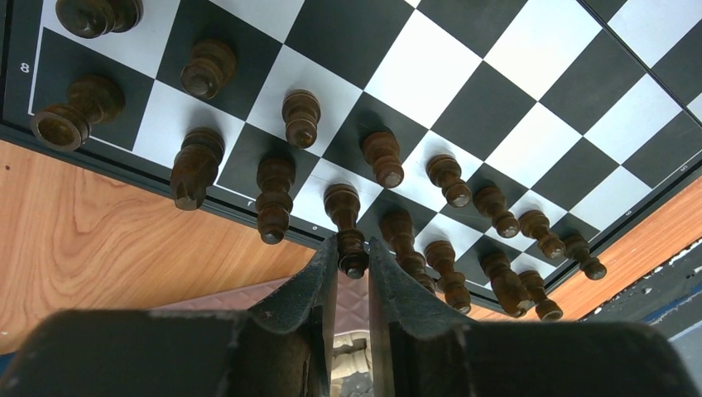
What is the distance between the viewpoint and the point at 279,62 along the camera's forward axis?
0.135 m

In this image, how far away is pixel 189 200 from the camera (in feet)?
0.404

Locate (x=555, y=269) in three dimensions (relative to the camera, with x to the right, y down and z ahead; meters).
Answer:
(0.131, 0.045, 0.236)

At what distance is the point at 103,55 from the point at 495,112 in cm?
15.6

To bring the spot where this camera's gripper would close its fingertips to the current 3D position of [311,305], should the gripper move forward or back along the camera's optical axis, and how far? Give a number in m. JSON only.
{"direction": "back", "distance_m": 0.070}

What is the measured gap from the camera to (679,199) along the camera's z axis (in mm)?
243

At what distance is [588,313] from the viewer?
31.7 centimetres

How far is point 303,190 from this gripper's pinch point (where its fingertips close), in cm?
4.0

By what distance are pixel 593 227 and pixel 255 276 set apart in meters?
0.213

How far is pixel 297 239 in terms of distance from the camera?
0.616 ft

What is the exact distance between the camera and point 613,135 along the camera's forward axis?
17.6cm

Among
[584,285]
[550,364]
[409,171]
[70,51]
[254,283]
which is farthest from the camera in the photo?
[584,285]

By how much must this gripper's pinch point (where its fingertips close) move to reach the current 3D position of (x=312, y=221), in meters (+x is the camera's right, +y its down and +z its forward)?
(-0.022, -0.008, 0.034)

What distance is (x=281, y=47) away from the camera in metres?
0.132

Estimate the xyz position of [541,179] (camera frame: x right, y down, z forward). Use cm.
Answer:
(9.7, -1.2, 18.7)

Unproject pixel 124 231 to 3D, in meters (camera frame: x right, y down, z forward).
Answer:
(-0.129, 0.017, 0.197)

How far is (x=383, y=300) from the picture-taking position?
0.084 m

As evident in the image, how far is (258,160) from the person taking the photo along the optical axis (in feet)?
0.521

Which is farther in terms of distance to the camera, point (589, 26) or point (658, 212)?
point (658, 212)

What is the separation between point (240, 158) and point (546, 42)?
13.7 cm

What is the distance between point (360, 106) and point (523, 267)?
15.7cm

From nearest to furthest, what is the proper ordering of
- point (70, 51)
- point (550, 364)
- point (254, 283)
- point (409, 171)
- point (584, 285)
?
point (550, 364), point (70, 51), point (409, 171), point (254, 283), point (584, 285)

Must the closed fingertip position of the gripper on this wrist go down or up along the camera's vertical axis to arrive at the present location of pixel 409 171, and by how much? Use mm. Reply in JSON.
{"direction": "up", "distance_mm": 32}

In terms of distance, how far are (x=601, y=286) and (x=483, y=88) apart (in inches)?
9.28

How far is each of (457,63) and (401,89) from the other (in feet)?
0.080

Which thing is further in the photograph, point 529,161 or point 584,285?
point 584,285
